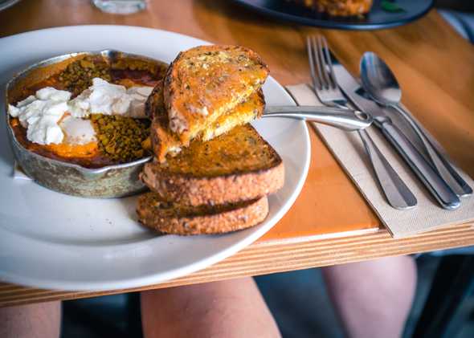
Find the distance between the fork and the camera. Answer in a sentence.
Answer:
It's roughly 0.686m from the lens.
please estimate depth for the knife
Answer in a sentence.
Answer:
I'd estimate 0.638m.
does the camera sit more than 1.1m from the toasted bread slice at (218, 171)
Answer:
no
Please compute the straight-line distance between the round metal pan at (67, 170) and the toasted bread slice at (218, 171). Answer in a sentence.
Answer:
It's about 0.111m.
